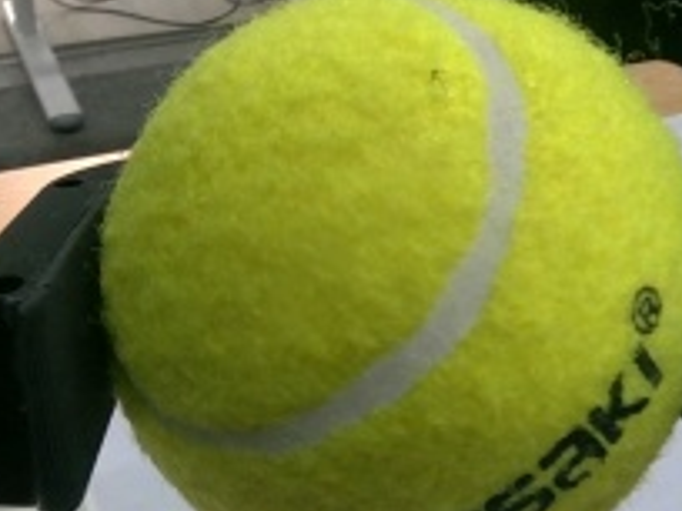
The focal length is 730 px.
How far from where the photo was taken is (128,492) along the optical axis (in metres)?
0.271

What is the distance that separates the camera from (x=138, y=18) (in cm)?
192.6

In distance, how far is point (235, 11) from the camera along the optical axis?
2.061 metres

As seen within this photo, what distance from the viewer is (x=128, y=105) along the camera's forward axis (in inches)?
64.13

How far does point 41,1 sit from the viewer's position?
1884 millimetres

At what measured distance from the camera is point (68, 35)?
1795 millimetres
